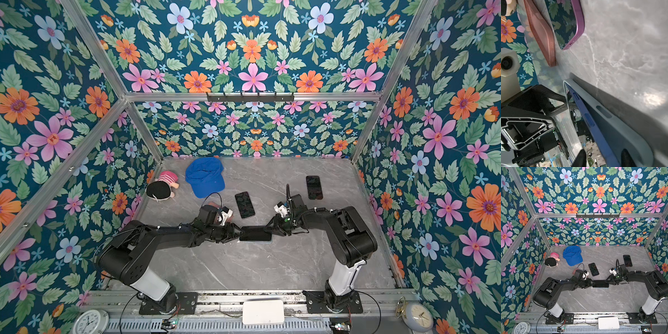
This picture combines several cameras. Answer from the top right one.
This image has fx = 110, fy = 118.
Taken left-right from the claw, the pale blue phone case at (640, 142) is located 2.9 centimetres to the right.
To bring the jaws onto the pale blue phone case at (640, 142) vertically in the wrist view, the gripper should travel 1.8 centimetres up.
